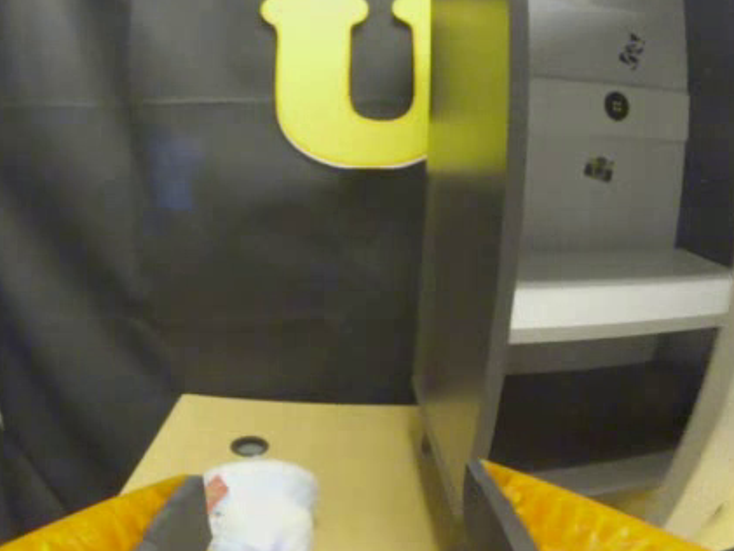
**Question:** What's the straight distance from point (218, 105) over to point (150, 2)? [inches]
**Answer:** about 9.1 inches

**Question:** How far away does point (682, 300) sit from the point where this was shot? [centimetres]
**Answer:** about 50.3 centimetres

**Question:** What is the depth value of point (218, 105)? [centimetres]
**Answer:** about 80.4 centimetres

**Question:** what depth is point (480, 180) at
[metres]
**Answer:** about 0.460 metres

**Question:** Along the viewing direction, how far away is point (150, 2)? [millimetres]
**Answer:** about 738 millimetres

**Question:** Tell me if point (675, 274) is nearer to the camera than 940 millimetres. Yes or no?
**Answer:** yes

